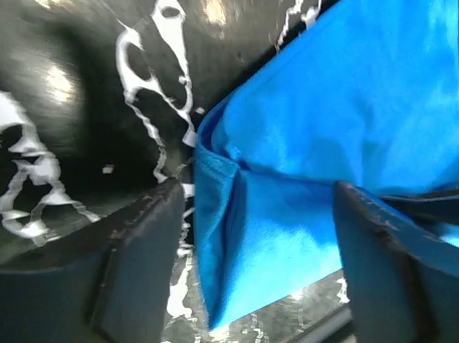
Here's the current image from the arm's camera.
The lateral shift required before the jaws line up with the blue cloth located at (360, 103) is 5.2 centimeters to the right.
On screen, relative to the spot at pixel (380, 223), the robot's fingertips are higher.
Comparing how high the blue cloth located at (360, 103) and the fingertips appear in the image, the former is higher.
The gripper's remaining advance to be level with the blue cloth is 6.7 centimeters.
